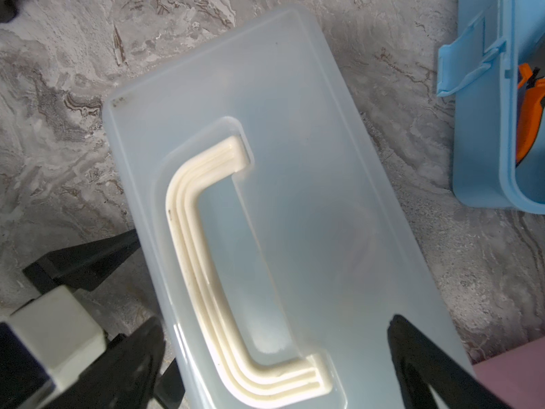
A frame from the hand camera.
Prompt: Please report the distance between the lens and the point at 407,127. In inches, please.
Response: about 9.5 in

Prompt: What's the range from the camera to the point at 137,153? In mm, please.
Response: about 135 mm

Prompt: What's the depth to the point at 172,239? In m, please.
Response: about 0.128 m

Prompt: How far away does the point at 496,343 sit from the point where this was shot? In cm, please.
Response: about 21.6 cm

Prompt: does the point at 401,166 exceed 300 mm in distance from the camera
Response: nope

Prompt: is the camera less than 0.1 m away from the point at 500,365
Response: nope

